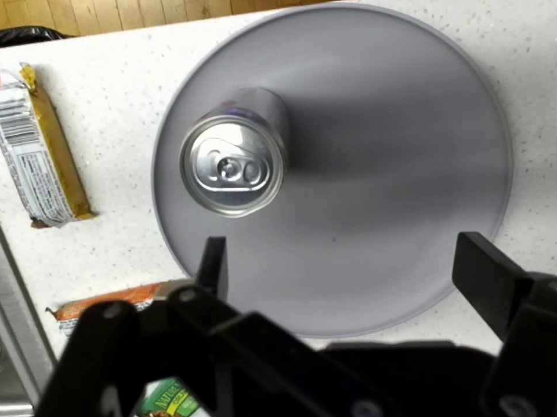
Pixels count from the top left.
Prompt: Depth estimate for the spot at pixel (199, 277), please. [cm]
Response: 12.8

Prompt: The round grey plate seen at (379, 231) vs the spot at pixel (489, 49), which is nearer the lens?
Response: spot at pixel (489, 49)

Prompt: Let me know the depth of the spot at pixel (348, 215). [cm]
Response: 33.8

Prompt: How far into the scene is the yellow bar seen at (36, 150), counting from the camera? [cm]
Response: 29.9

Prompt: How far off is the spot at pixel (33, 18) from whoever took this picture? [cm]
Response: 108.0

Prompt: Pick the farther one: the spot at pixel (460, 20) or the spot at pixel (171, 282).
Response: spot at pixel (171, 282)

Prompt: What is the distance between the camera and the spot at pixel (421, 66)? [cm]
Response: 29.1

